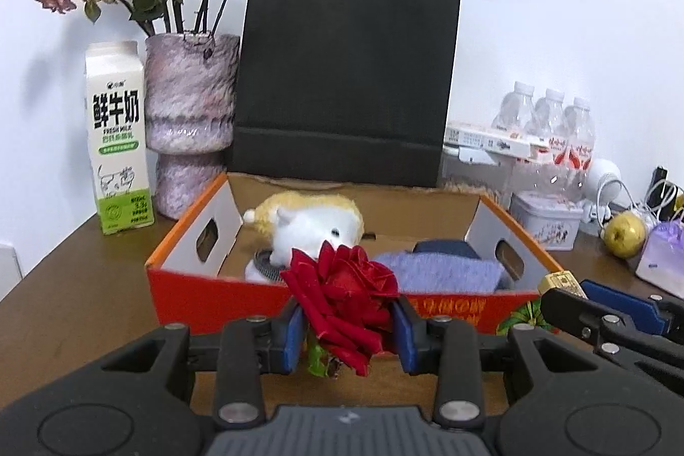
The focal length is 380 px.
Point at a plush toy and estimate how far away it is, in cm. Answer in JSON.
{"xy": [291, 218], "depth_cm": 27.0}
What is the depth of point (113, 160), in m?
0.379
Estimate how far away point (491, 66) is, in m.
0.525
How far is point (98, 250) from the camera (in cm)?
36.4
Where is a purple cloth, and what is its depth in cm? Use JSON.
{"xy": [417, 271], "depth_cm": 36.2}
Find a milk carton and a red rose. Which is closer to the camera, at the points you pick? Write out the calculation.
Milk carton: pixel (115, 72), depth ≈ 35.0 cm
Red rose: pixel (345, 291), depth ≈ 13.3 cm
Depths: 13.3 < 35.0
Closer to the camera: red rose
